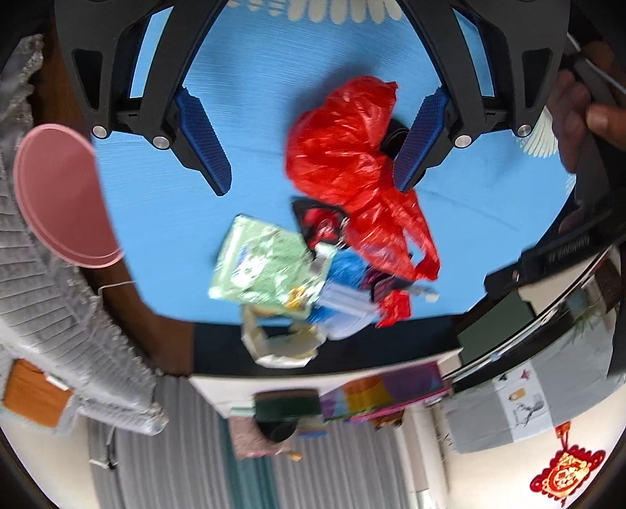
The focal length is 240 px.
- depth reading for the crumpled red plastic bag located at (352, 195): 6.0 inches.
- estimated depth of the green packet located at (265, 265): 10.1 inches.
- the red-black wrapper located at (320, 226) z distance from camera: 8.8 inches.
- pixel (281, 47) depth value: 4.7 inches.
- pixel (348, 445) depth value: 65.8 inches.
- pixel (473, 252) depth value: 13.3 inches.
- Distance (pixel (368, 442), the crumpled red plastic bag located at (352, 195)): 97.2 inches.
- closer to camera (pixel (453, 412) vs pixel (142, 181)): Pixel (142, 181).
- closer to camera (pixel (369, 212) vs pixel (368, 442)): Pixel (369, 212).
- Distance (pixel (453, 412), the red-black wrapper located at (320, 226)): 75.5 inches.
